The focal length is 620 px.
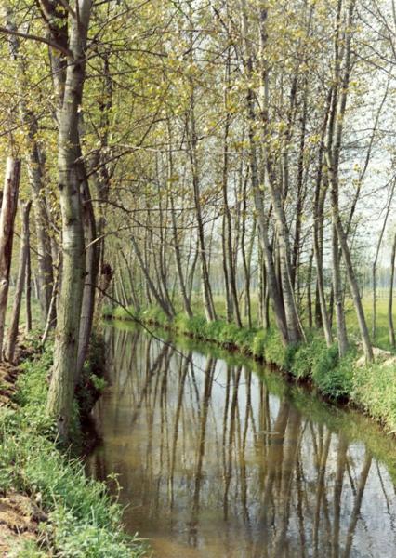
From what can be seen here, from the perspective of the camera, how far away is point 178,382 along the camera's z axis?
1906 centimetres

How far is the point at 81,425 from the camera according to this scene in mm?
11609

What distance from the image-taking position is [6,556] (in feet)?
15.1

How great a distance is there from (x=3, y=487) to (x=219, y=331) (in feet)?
72.9

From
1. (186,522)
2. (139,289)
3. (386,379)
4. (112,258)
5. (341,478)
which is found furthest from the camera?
(139,289)

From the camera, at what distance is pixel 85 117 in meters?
13.5

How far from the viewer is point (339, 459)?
10594 millimetres

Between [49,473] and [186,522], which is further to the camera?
[186,522]

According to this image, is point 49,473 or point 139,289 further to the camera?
point 139,289

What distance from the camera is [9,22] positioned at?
1038cm

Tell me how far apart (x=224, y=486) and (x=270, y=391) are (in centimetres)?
772

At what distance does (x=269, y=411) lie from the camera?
47.2 feet

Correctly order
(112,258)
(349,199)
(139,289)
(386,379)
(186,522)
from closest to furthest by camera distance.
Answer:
(186,522)
(386,379)
(349,199)
(112,258)
(139,289)

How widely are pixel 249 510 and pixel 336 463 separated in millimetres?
2800

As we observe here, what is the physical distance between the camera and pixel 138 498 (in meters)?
8.45

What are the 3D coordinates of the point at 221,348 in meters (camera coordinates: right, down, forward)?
(1.01, 2.96, 26.41)

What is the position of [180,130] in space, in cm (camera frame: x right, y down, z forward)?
(-63, -541, 2255)

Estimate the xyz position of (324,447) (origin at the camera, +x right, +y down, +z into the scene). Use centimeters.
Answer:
(234, 311, 1137)

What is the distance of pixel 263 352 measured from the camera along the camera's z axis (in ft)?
72.5

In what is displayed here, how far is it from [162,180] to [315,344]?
15330 mm

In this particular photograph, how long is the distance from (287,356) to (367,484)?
987cm

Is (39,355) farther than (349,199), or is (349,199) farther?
(349,199)

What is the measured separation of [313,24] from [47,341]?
11.3 m
